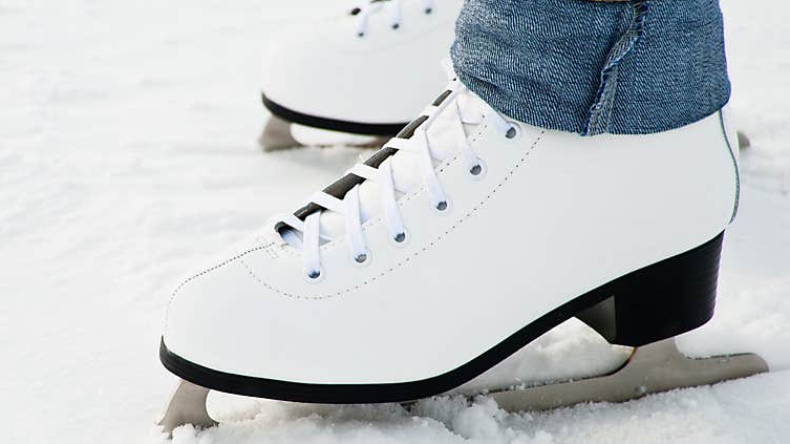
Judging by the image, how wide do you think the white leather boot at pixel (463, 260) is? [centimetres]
11.1 cm
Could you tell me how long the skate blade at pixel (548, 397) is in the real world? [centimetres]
27.4 cm
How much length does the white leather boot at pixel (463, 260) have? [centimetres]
25.0 cm
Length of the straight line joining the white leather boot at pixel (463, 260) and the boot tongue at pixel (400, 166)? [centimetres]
5.1 cm
